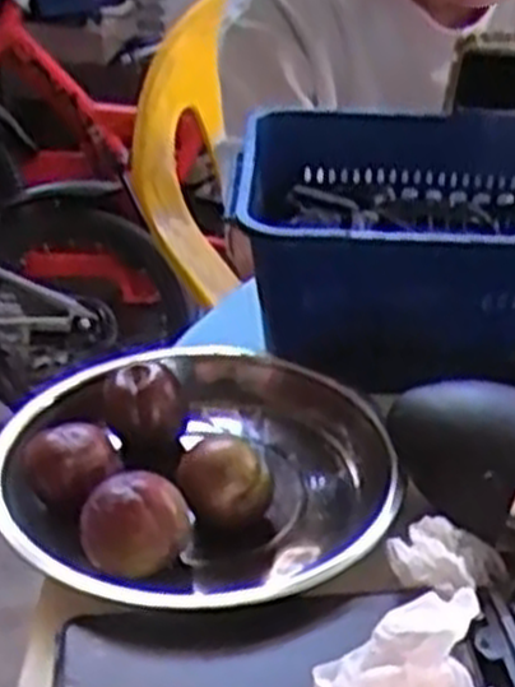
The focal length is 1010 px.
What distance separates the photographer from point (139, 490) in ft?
1.41

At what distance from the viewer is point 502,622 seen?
0.39m

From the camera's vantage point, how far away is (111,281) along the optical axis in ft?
6.43

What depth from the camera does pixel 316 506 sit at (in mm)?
482

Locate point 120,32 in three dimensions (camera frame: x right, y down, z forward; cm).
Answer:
(-30.5, -69.5, 253.2)

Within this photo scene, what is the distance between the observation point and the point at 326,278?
51.6 centimetres

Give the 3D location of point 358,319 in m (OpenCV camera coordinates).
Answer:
(0.054, -0.011, 0.538)

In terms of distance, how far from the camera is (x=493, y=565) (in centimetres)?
43.2

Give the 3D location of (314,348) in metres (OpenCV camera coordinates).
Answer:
(0.031, 0.004, 0.557)

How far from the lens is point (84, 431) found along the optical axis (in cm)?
47.2

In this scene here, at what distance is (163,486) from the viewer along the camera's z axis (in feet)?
1.44

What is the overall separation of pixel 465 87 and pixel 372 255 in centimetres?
19.5

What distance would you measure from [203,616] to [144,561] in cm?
3.9

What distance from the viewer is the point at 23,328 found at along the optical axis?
1.78 m

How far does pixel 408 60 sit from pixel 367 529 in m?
0.81

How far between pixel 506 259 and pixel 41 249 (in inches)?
56.75

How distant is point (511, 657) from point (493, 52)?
38.4cm
